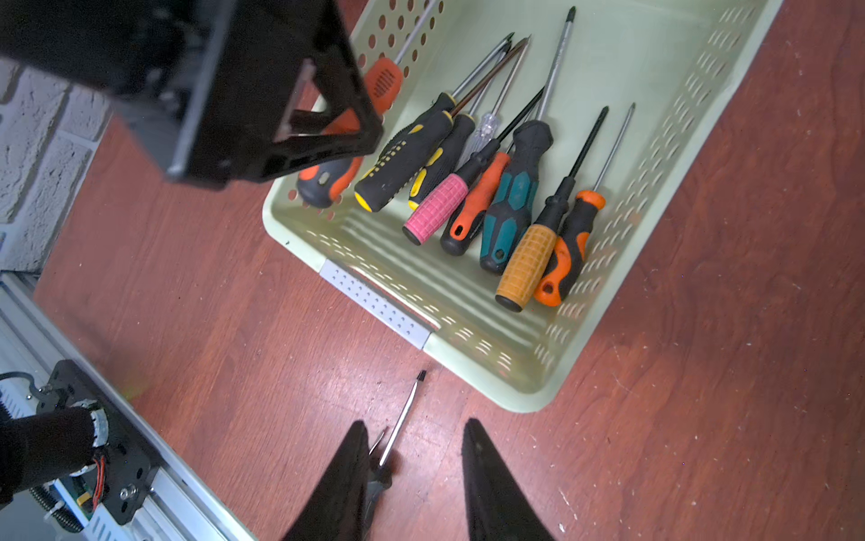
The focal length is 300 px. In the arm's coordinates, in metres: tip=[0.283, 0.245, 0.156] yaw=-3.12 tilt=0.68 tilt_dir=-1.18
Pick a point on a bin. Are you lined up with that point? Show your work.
Bin: pixel (467, 361)
Spot straight below the gripper: (476, 369)
Offset right in the picture ≈ 0.005 m, after correcting for the viewing angle (in raw pixels, the point is left of the landing spot)
Offset up in the picture ≈ 0.015 m
Picture right, in the arm's axes = (cos(yaw), sin(yaw)) = (cos(-3.12), sin(-3.12)) = (-1.000, -0.022)
Picture up, in the arm's axes = (-sin(yaw), cos(yaw)) = (0.022, -1.000)
Move = offset right · picture right + offset up · picture up = 0.005 · (-1.000, -0.022) + 0.015 · (0.022, -1.000) = (-0.005, -0.015) m
New position = tip + move = (0.283, 0.245) + (-0.005, -0.015) = (0.278, 0.230) m
Distance to move = √((-0.005)² + (-0.015)²) = 0.016 m
Lined up (within 0.02 m)? 0.016 < 0.02, so yes
